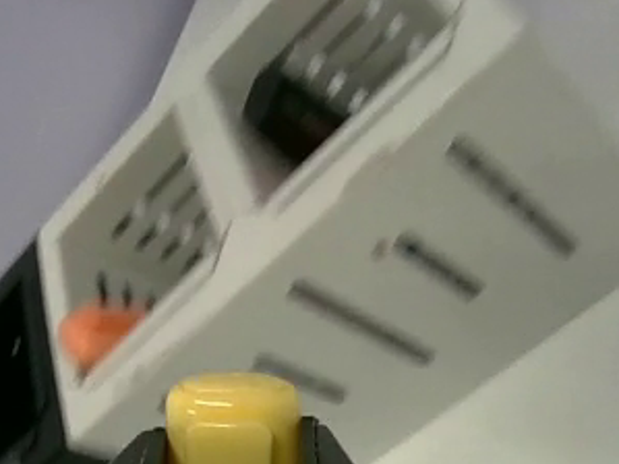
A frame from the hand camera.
Weighing the spot at [214, 361] against the spot at [402, 81] for camera distance, the nearer is the spot at [402, 81].
Along the camera's viewing axis, the spot at [257, 303] is 24.7 cm out.
The depth of the spot at [44, 280] is 31.4 cm.
